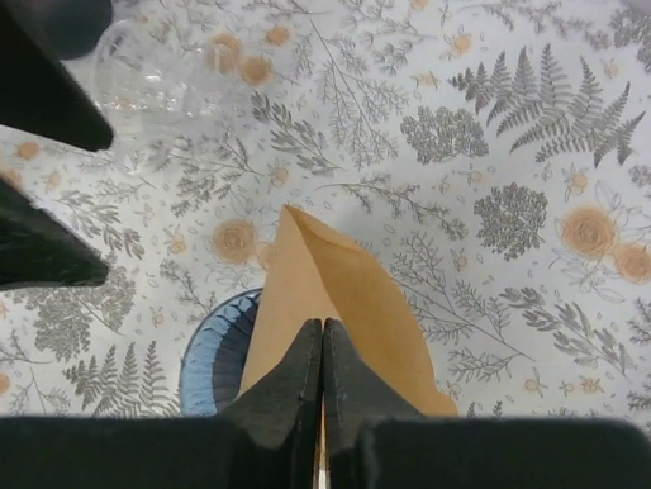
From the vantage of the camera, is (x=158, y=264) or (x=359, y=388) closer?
(x=359, y=388)

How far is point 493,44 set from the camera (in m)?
0.434

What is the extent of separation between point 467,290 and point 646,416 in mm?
156

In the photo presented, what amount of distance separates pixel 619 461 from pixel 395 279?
1.230ft

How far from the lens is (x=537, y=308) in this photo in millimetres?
382

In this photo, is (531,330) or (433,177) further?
(433,177)

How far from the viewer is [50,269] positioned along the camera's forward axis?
180 mm

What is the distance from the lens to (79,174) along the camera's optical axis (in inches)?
18.48

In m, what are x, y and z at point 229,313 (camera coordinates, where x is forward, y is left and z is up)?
(0.257, 0.050, -0.036)

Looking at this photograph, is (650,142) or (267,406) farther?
(650,142)

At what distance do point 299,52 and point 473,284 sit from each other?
0.259 m

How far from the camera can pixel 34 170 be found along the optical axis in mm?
478

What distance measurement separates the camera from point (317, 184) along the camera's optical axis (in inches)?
16.96

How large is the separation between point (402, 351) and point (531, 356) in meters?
0.208

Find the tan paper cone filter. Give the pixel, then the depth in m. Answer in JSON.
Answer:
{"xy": [342, 295], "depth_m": 0.201}

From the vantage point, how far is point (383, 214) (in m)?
0.417

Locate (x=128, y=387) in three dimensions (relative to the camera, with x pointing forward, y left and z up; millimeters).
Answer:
(418, 168, -122)

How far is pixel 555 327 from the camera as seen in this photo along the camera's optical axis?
37.7cm

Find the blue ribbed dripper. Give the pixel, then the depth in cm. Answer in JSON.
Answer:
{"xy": [209, 355], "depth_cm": 25.2}
